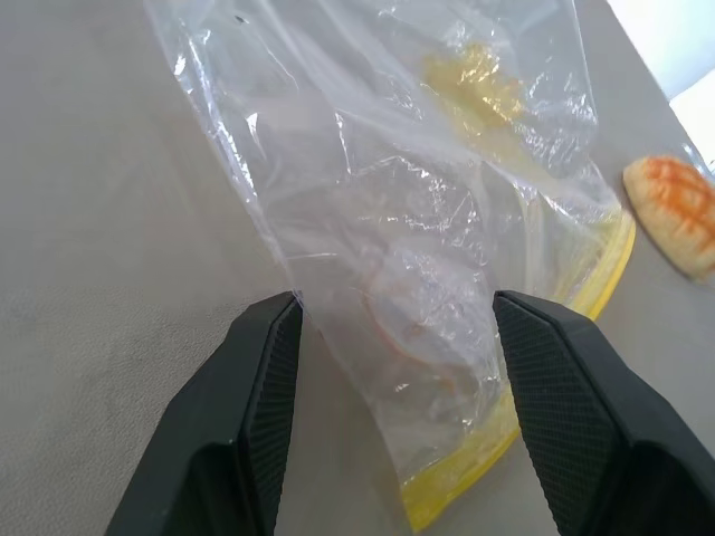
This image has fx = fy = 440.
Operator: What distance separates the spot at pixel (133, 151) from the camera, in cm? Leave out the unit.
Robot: 11.0
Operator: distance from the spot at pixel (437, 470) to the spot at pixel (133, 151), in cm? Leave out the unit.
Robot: 10.9
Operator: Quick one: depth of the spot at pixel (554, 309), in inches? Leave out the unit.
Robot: 3.3
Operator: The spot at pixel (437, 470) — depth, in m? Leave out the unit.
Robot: 0.107
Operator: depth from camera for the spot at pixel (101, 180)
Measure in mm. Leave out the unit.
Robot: 103
